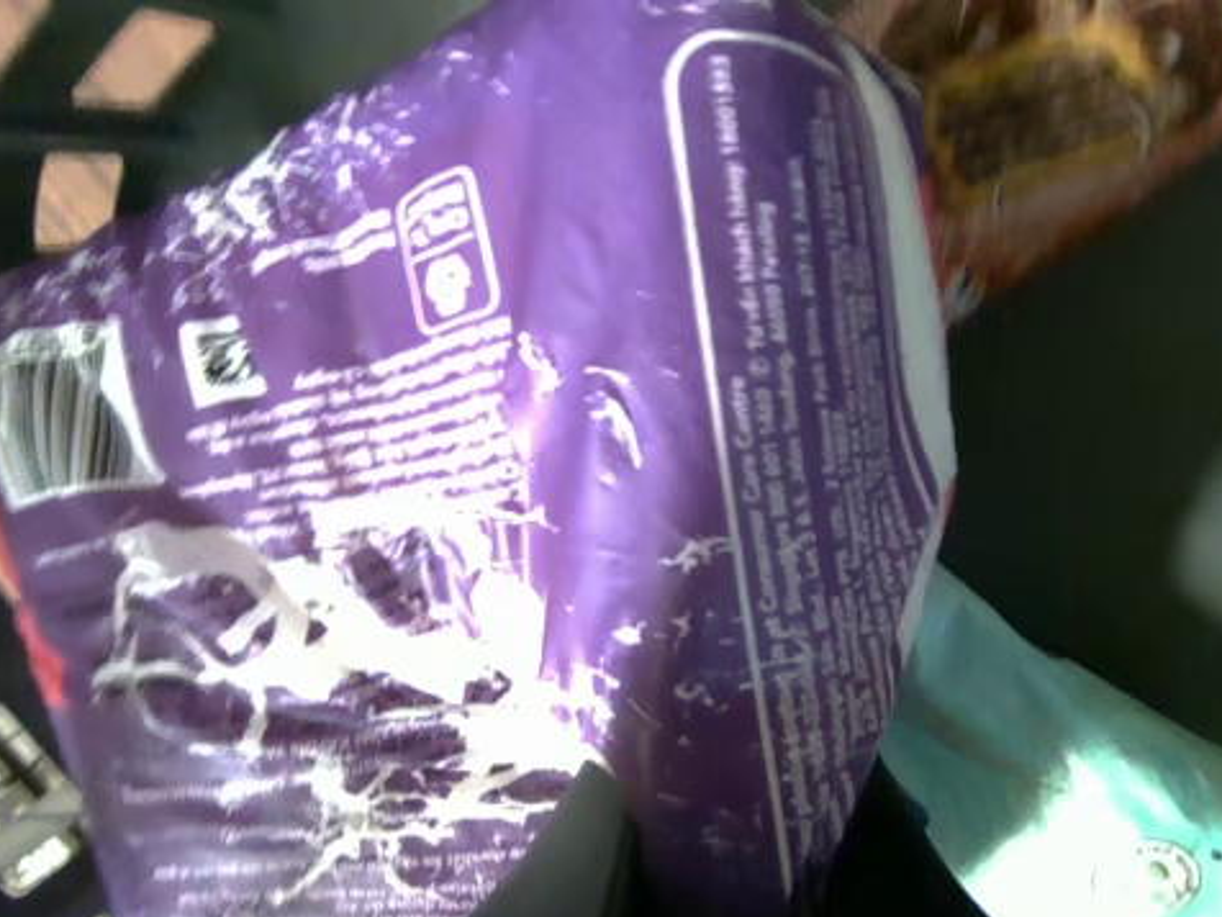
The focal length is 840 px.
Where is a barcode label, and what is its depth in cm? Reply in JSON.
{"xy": [42, 384], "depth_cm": 10.3}
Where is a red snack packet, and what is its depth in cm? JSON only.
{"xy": [1087, 91], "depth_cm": 9.7}
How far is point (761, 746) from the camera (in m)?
0.061
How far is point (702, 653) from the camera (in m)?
0.061
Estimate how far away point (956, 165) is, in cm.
10.4
